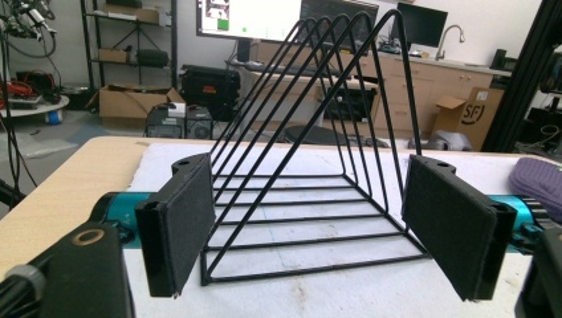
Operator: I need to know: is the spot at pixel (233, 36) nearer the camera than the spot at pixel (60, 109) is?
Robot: yes
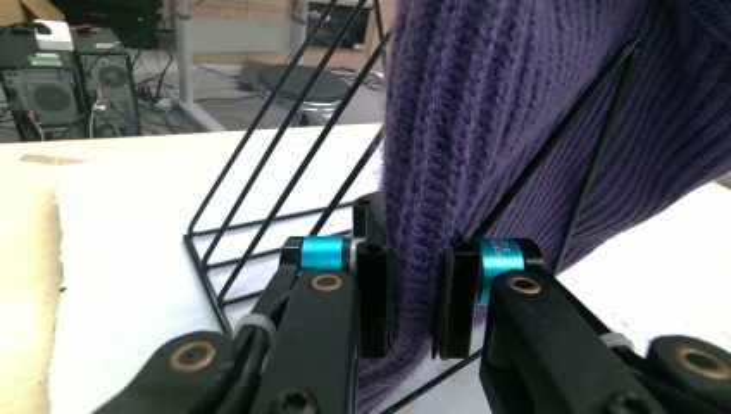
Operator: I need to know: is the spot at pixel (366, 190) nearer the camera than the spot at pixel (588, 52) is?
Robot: no
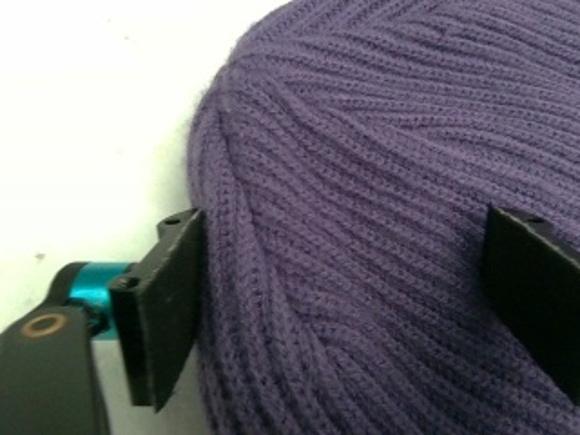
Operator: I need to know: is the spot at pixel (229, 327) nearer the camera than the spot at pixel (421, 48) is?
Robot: yes
